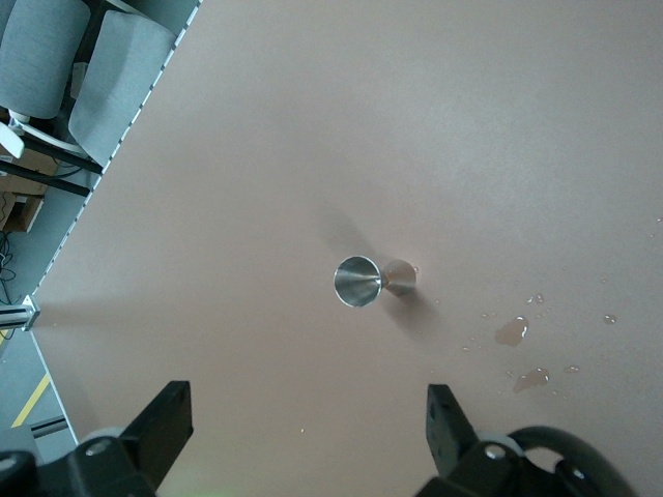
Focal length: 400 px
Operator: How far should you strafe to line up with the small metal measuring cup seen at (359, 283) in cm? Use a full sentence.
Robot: For the fingers to line up with the small metal measuring cup seen at (359, 283), the hand should shift 3.4 centimetres to the right.
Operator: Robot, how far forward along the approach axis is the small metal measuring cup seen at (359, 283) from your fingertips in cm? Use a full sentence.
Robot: The small metal measuring cup seen at (359, 283) lies ahead of the gripper tips, along the gripper axis, by 22.2 centimetres.
